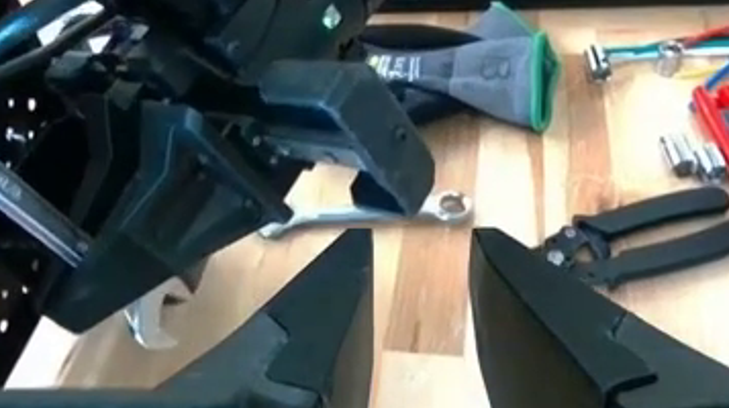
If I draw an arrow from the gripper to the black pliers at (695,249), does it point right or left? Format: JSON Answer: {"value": "right"}
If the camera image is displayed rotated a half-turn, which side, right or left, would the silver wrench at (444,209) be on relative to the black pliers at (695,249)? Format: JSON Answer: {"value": "right"}
